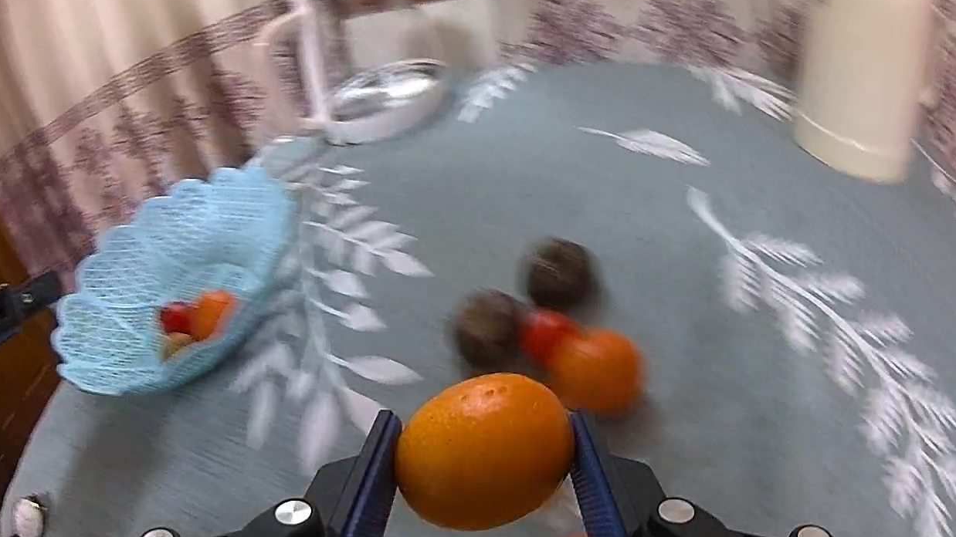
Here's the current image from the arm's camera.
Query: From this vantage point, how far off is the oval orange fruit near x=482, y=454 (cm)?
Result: 9.8 centimetres
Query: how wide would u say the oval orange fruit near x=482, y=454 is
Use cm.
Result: 4.3 centimetres
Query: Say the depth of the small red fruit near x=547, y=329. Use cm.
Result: 22.5 centimetres
